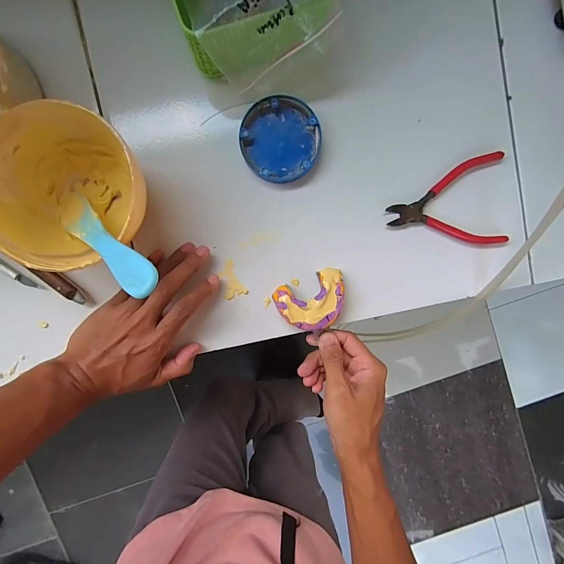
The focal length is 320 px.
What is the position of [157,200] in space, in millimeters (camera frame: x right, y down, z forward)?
(-122, -80, 319)

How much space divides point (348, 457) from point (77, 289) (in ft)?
0.994

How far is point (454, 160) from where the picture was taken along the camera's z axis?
32.4 centimetres

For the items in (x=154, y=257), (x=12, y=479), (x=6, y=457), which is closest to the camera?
(x=6, y=457)

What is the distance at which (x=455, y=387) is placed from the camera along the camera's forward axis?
3.905 feet

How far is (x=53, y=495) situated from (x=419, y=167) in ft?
5.221

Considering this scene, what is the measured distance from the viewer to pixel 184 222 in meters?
0.322

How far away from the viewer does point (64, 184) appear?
11.62 inches

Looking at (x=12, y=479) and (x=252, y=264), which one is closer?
(x=252, y=264)

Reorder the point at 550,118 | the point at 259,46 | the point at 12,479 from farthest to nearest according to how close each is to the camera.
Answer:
the point at 12,479 → the point at 550,118 → the point at 259,46

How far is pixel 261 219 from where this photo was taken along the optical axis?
32.7 cm

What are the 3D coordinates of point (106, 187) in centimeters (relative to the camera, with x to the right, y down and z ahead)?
(-16.6, -8.9, 30.6)

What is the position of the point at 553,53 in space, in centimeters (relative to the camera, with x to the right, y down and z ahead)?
(27.6, -23.3, 32.9)

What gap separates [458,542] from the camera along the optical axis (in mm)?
1256

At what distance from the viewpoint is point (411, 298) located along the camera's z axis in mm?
341

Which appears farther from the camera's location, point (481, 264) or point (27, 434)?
point (481, 264)

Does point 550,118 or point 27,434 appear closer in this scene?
point 27,434

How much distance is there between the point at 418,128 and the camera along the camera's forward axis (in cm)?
32.7

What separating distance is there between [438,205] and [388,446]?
3.764 feet

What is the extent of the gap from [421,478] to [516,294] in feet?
3.253

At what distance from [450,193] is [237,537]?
0.483 metres

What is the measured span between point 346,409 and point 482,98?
336 mm

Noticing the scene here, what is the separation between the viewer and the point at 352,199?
324 millimetres
